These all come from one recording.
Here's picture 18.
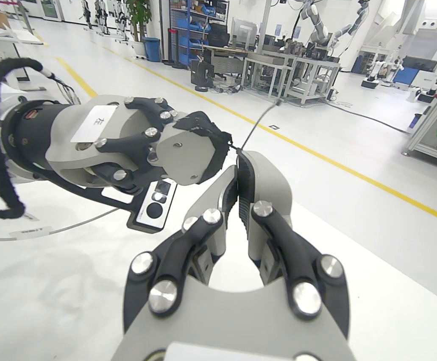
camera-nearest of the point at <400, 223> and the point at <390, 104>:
the point at <400, 223>
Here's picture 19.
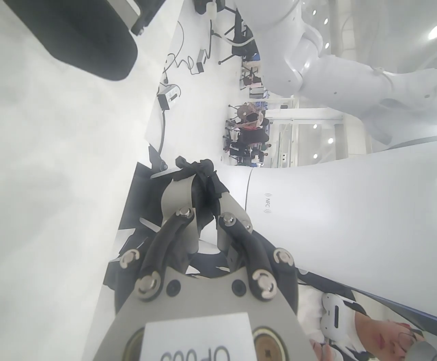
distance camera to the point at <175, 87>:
5.0 feet
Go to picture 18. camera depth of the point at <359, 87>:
15.4 feet
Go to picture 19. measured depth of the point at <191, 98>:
6.6 feet
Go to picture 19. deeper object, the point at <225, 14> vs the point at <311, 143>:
the point at <311, 143>
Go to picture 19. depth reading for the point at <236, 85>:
14.9 feet
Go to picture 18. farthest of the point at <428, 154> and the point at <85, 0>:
the point at <85, 0>
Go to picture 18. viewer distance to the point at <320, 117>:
9.8 feet
